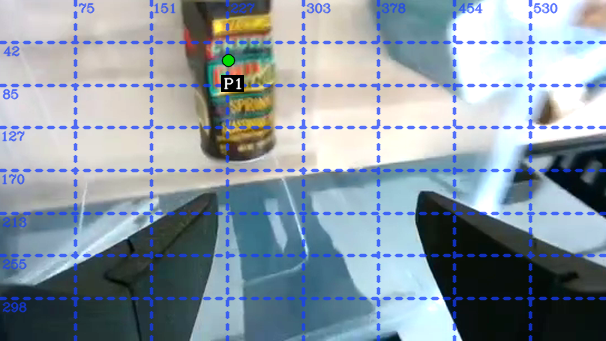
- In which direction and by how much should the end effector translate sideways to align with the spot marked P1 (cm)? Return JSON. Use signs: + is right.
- {"right_cm": -4.0}
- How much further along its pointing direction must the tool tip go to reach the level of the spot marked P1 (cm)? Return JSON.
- {"result_cm": 9.5}
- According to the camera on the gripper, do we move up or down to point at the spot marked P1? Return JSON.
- {"result": "up"}
